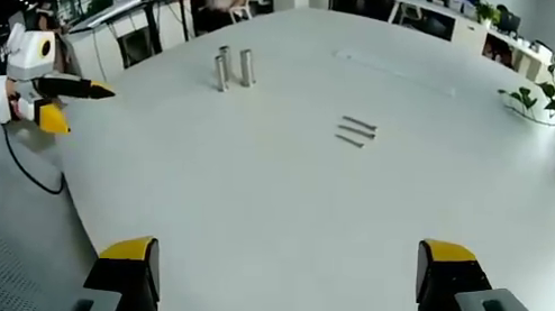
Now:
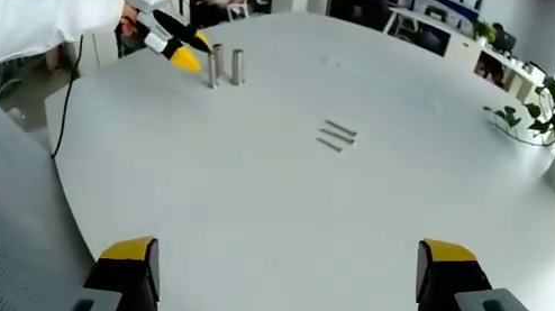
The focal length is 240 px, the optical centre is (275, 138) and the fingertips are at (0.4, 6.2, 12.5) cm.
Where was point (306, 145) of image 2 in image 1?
[324, 143]
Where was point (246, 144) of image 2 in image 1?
[262, 146]
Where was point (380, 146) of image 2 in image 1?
[398, 138]
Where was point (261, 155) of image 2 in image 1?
[278, 157]
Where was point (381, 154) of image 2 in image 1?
[401, 146]
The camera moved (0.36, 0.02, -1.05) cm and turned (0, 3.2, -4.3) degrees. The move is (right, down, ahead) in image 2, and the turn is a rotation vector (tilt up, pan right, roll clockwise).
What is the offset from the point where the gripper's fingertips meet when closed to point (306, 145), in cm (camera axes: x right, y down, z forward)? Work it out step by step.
In image 1: (324, 143)
Lens distortion: small
Corrected for the turn = (324, 143) rotated by (0, -3.2, 4.3) degrees = (310, 146)
Shift in x = 310 - 306 = 4 px, too small to triangulate
Estimated depth ~ 31.2 cm
Right of the camera = (x - centre x) * depth / focal length = (306 - 275) * 31.2 / 240 = 4.0 cm
Down from the camera = (y - centre y) * depth / focal length = (145 - 138) * 31.2 / 240 = 0.9 cm
From the fingertips = (right, down, depth) - fingertips = (4.0, 0.9, 31.2) - (0.4, 6.2, 12.5) = (3.6, -5.3, 18.7) cm
Between the fingers? no
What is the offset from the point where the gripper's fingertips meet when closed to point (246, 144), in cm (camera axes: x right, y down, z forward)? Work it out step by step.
In image 1: (262, 146)
Lens distortion: small
Corrected for the turn = (262, 146) rotated by (0, -3.2, 4.3) degrees = (248, 145)
Shift in x = 248 - 246 = 2 px, too small to triangulate
Estimated depth ~ 30.7 cm
Right of the camera = (x - centre x) * depth / focal length = (246 - 275) * 30.7 / 240 = -3.7 cm
Down from the camera = (y - centre y) * depth / focal length = (144 - 138) * 30.7 / 240 = 0.8 cm
From the fingertips = (right, down, depth) - fingertips = (-3.7, 0.8, 30.7) - (0.4, 6.2, 12.5) = (-4.1, -5.4, 18.2) cm
Between the fingers? no
